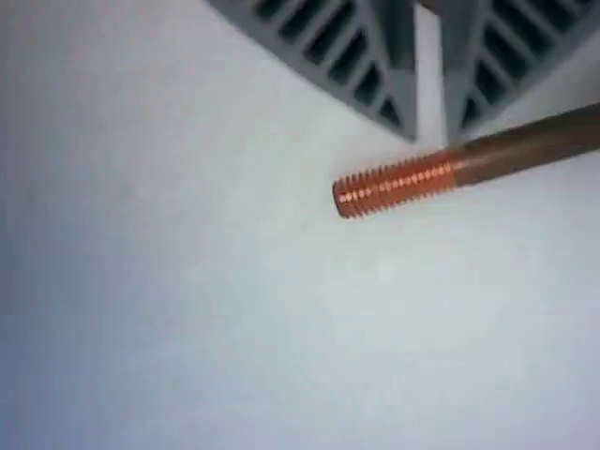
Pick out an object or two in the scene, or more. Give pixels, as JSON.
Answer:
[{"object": "threaded bolt", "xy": [402, 183]}]

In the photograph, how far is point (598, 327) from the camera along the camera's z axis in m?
0.197
